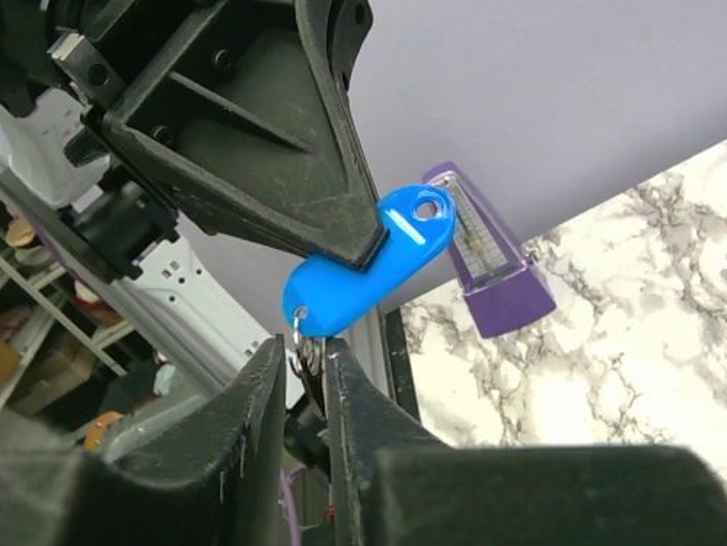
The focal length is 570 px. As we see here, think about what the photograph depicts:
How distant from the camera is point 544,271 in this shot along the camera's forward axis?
0.725 m

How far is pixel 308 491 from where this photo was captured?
66.2cm

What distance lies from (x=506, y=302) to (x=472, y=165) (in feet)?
0.670

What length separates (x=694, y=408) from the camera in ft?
1.631

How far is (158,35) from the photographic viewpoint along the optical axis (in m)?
0.167

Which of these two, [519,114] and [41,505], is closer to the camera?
[41,505]

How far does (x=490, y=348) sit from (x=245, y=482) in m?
0.626

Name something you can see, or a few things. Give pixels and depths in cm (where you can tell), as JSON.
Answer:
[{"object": "purple block", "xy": [485, 264], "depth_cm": 65.6}, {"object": "pale key", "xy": [308, 363]}]

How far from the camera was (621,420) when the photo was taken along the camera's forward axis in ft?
1.723

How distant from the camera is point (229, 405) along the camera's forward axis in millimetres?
96

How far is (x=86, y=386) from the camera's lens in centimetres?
264.8

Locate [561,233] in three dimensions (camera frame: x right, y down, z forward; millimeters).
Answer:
(257, -51, 761)

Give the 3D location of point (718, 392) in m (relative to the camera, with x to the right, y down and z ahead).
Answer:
(0.299, 0.101, 0.497)

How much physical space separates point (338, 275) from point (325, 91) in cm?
5.3

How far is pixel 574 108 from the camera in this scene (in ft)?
2.401

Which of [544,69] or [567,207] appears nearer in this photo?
[544,69]

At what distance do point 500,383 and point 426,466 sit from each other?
0.623 metres

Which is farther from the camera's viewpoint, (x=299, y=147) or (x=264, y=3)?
(x=264, y=3)
